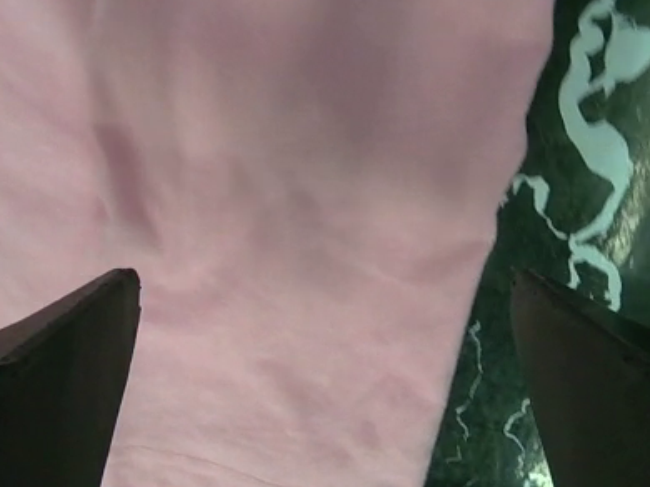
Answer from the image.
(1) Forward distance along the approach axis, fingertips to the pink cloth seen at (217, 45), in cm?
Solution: 6.0 cm
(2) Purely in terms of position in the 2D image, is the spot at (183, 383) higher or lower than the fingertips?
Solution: Lower
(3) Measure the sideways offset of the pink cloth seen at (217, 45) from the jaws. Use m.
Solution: Left: 0.028 m
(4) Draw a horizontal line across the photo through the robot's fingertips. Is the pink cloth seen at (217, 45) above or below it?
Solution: Above
